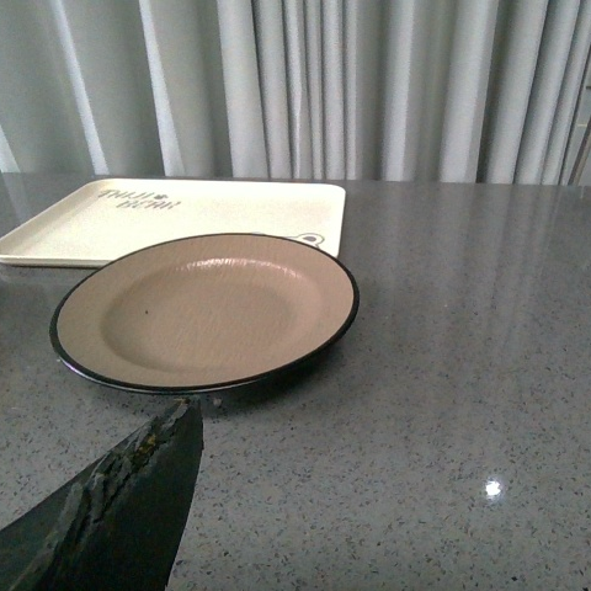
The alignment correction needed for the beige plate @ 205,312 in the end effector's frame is 133 millimeters to the left and 147 millimeters down.
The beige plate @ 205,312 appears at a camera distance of 417 millimeters.
